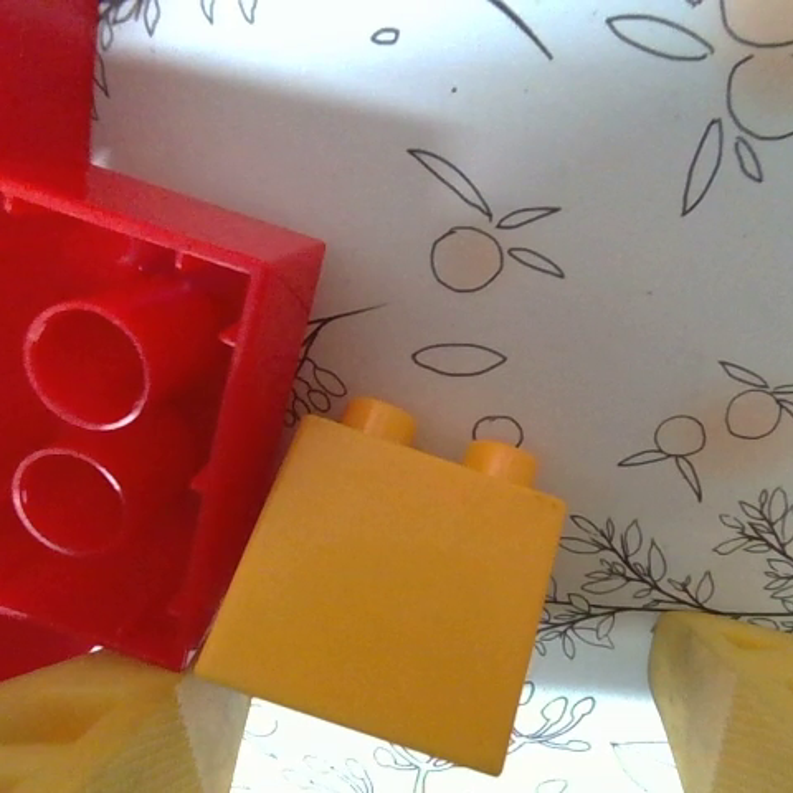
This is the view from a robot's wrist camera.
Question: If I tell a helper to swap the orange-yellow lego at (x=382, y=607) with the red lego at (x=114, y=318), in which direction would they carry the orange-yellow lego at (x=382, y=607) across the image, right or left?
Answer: left

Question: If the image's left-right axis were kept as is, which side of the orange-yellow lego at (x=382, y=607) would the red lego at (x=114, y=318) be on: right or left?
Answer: left

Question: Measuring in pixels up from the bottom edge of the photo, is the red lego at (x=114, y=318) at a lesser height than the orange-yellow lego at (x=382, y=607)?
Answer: no

